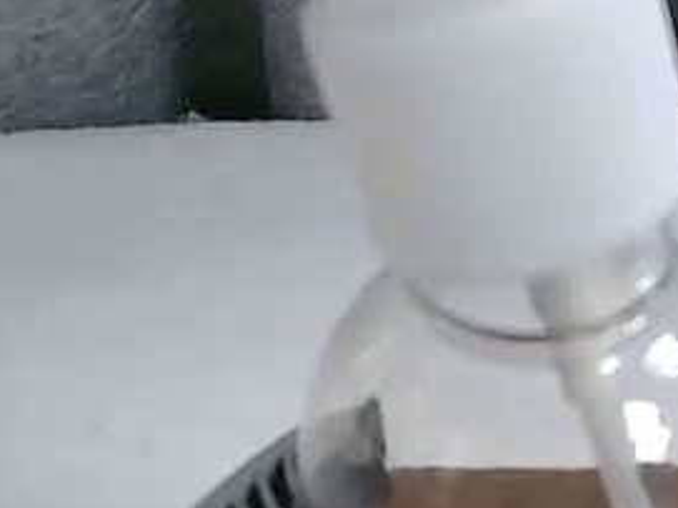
The distance from the camera to the spot at pixel (x=484, y=396) is 3.5 in.
The distance from the camera to the spot at pixel (x=521, y=56) is 3.1 in.
The distance from the camera to the spot at pixel (x=168, y=374) is 9.1 in.
The distance from the camera to the spot at pixel (x=349, y=479) is 3.9 in.
The distance from the camera to the spot at pixel (x=136, y=439) is 8.6 in.
The distance from the camera to the spot at pixel (x=564, y=33) is 3.1 in.
